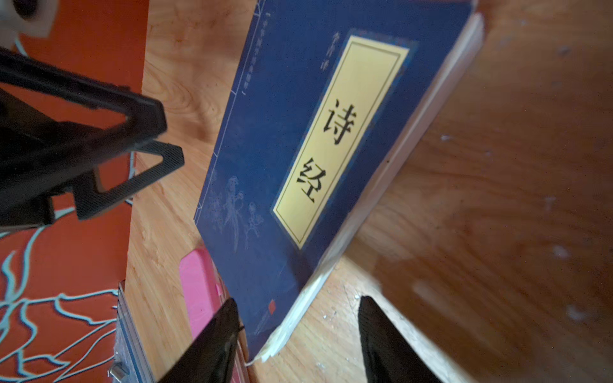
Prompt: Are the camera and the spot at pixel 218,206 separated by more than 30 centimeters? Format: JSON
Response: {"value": false}

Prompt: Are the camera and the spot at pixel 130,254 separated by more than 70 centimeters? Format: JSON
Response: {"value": false}

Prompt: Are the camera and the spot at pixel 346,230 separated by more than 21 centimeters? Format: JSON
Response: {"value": false}

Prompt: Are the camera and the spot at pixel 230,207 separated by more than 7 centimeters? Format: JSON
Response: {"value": true}

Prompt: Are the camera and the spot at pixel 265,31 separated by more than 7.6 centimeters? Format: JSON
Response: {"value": true}

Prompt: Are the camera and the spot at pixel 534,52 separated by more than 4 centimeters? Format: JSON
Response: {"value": true}

